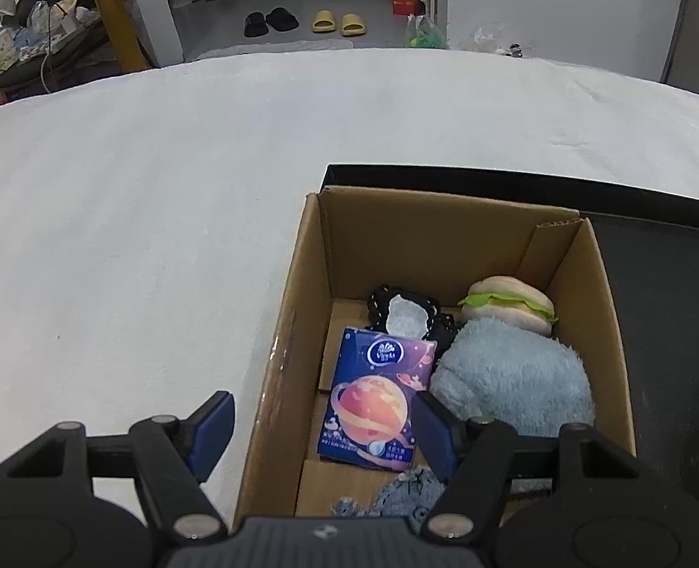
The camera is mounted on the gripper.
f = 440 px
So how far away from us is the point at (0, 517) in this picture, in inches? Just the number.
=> 1.8
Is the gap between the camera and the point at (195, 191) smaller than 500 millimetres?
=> Yes
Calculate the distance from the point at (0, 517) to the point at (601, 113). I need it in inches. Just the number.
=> 24.9
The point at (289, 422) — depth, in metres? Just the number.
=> 0.195
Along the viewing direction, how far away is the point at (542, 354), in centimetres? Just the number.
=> 18.5
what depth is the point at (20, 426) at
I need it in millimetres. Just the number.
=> 264
